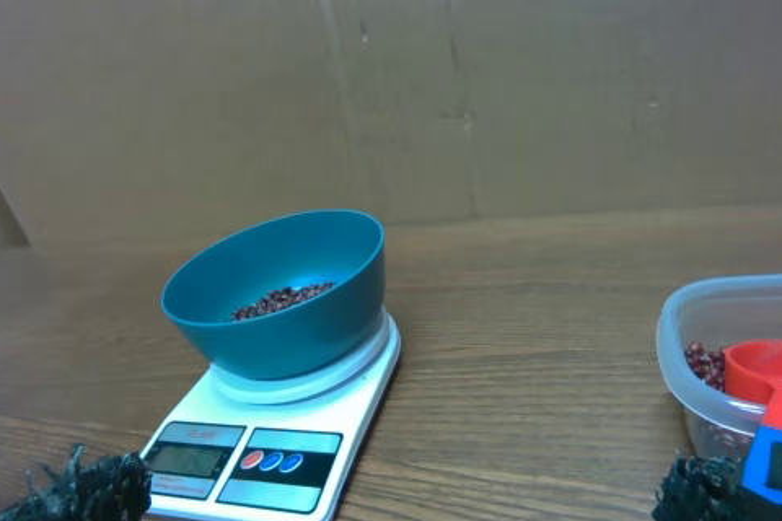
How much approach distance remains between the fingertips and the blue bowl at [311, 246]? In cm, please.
36.9 cm
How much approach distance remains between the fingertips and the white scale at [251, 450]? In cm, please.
19.8 cm
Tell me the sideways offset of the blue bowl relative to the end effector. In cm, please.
left 8.7 cm
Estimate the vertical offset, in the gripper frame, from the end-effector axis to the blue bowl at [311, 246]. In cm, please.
down 8.7 cm
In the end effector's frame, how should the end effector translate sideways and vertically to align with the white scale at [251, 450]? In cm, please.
left 10.3 cm / down 16.6 cm
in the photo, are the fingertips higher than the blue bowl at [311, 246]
no
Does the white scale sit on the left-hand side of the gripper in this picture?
yes
